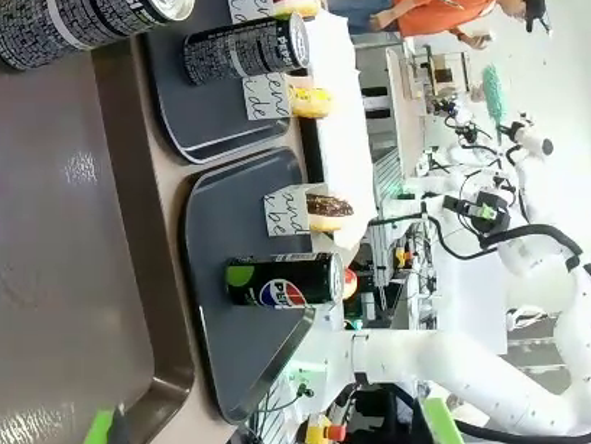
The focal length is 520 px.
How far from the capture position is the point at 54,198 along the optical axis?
307 millimetres

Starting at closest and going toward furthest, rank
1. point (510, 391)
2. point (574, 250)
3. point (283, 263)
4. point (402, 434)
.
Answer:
point (283, 263)
point (510, 391)
point (574, 250)
point (402, 434)

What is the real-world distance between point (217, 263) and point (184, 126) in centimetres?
14.0

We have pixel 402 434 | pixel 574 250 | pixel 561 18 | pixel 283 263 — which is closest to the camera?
pixel 283 263

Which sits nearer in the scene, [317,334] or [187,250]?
[187,250]

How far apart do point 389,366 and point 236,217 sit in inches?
24.22

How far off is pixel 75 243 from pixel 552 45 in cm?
437.7

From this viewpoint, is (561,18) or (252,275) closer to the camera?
(252,275)

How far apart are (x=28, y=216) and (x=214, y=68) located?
0.827ft

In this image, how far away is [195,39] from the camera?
0.470m

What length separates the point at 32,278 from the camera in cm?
28.4

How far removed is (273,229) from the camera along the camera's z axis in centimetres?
65.0

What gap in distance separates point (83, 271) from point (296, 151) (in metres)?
0.506

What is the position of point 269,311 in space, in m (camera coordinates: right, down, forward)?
(-0.032, 0.110, 0.636)

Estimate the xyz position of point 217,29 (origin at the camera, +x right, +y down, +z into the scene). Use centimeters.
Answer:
(-7.0, -18.1, 46.4)

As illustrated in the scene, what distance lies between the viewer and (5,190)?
0.881 ft

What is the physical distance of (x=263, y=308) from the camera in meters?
0.617

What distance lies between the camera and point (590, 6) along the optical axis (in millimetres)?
3557

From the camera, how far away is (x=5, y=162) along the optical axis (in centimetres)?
26.9

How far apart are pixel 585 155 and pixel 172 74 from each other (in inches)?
167.74

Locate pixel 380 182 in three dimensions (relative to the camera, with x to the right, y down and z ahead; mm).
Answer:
(467, -216, 2824)

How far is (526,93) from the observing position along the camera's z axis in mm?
3943

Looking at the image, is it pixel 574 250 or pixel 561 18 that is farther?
pixel 561 18
